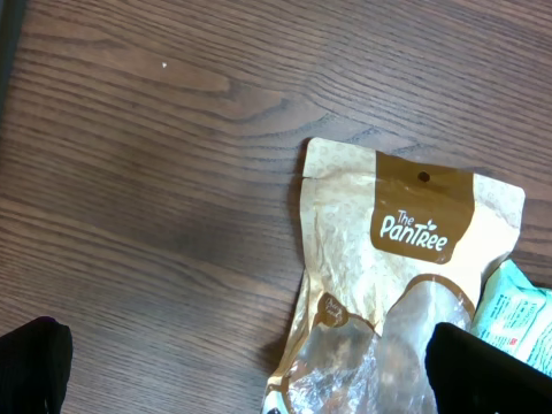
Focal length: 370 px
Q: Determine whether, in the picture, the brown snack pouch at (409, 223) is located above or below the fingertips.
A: above
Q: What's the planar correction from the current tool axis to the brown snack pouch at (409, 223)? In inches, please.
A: right 4.0 in / down 1.4 in
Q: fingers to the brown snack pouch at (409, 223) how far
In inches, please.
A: ~6.6 in
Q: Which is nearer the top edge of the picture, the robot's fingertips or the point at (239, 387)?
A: the robot's fingertips
